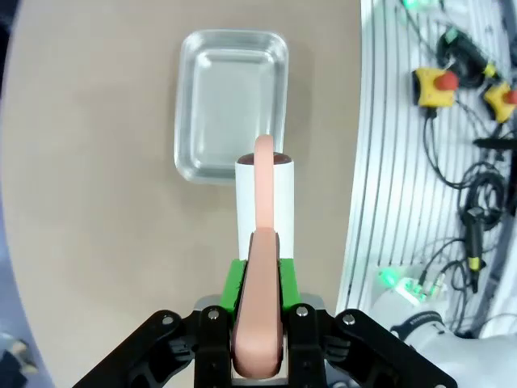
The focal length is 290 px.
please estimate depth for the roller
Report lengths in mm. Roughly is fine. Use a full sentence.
Looking through the camera, the roller is about 176 mm away.
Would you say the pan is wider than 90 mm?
yes
